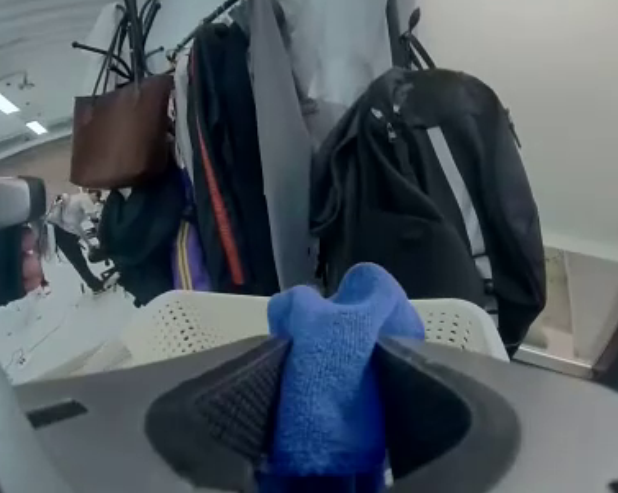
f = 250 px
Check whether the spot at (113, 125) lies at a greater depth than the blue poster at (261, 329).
No blue poster in view, so I can't say.
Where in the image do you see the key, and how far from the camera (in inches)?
I can't tell, because I don't see any key.
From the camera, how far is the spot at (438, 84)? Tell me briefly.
I'd estimate 12.7 inches.
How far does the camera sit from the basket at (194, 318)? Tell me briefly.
Somewhere near 12.2 inches.
